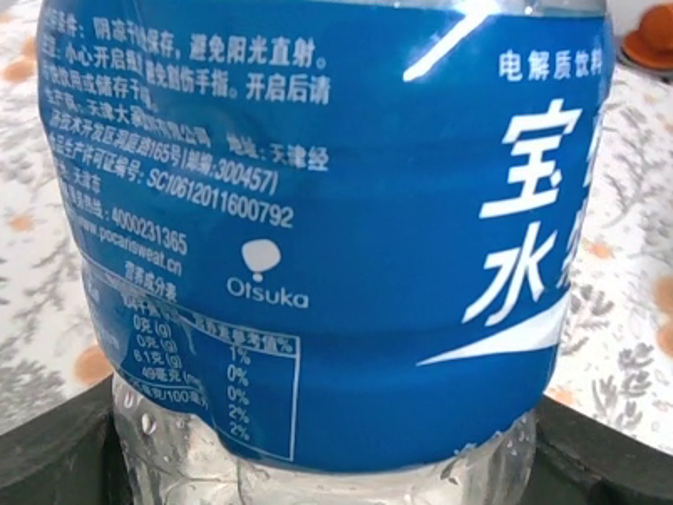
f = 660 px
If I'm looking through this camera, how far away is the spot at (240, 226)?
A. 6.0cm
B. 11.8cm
A
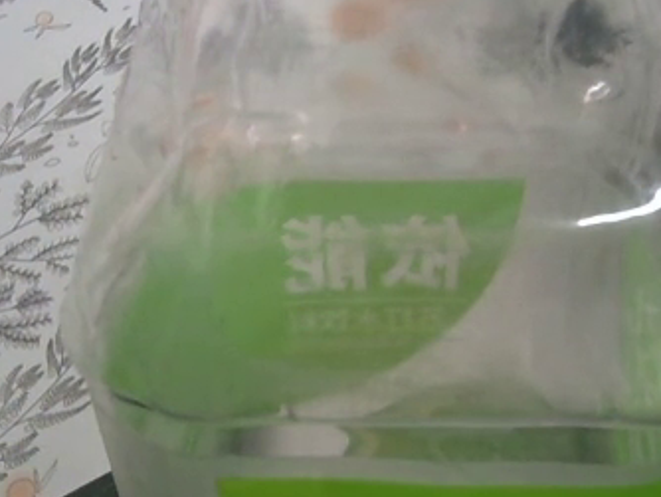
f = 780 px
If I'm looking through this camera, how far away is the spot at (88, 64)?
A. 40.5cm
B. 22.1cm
A
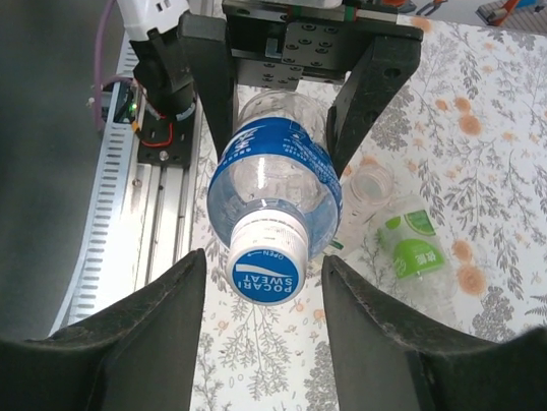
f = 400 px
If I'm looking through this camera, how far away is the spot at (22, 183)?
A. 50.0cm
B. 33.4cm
A
